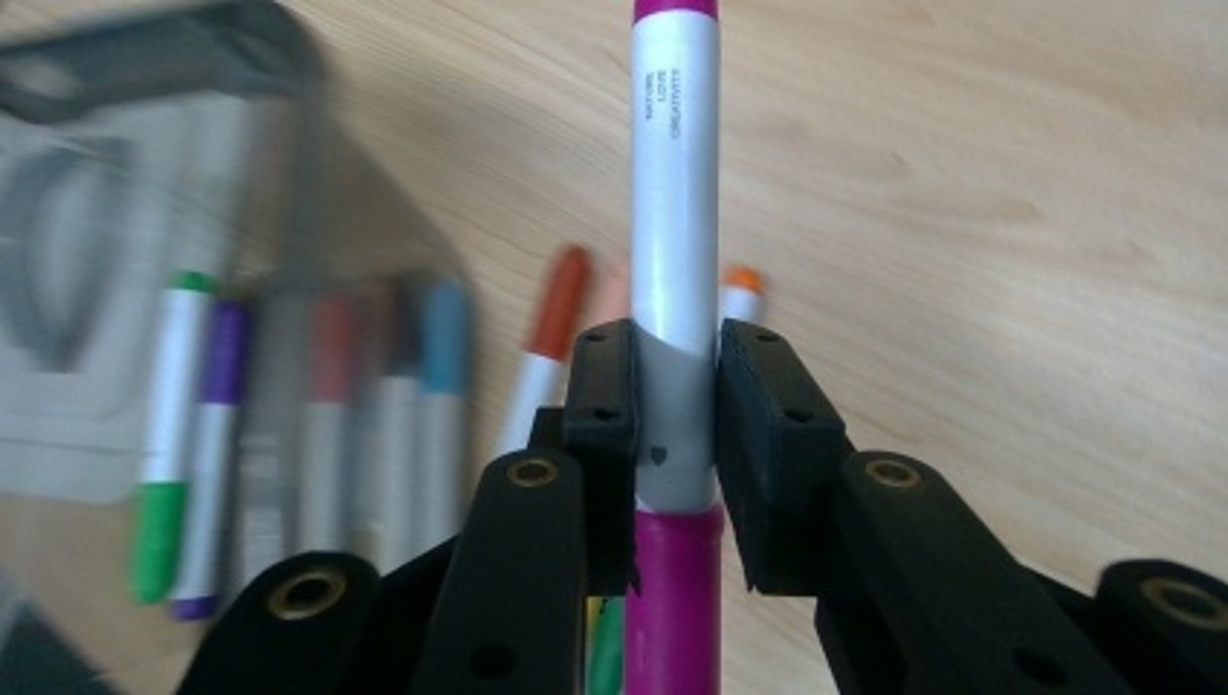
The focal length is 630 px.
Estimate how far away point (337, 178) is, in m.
0.304
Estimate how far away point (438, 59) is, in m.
0.305
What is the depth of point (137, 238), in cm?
31.2
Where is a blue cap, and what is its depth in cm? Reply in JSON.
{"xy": [444, 317], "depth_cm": 25.5}
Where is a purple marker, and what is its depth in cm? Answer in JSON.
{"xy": [192, 597], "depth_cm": 25.6}
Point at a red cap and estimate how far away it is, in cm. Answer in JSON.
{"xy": [551, 337], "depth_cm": 24.8}
